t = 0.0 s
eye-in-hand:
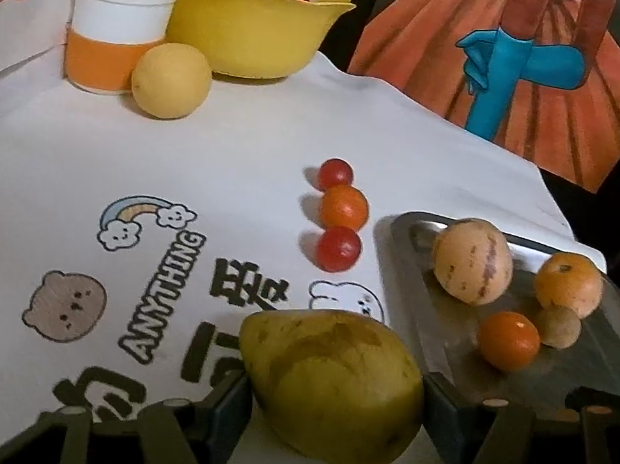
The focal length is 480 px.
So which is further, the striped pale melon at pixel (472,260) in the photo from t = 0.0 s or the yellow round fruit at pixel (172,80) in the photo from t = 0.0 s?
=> the yellow round fruit
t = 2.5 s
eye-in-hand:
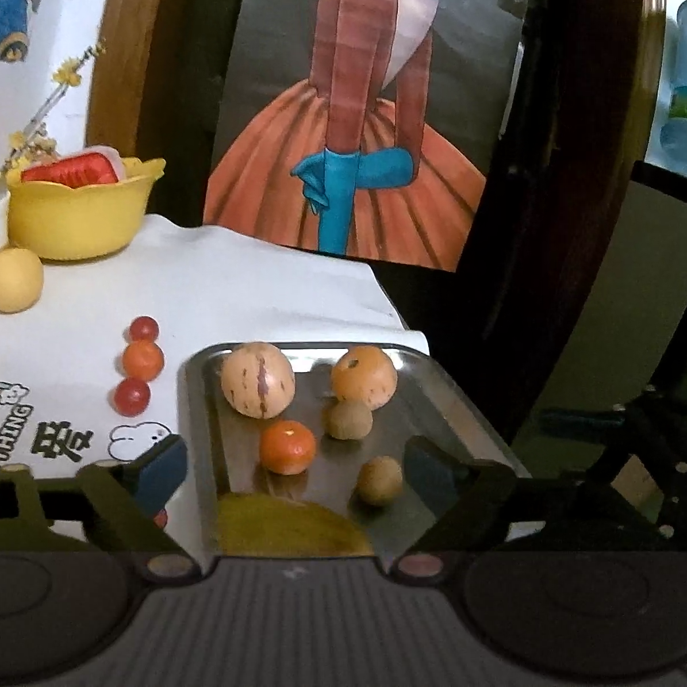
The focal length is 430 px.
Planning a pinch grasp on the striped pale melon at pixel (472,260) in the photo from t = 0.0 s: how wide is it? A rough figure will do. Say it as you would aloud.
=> five centimetres
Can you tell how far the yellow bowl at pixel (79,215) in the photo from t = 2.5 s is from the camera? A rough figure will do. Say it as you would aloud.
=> thirty-seven centimetres
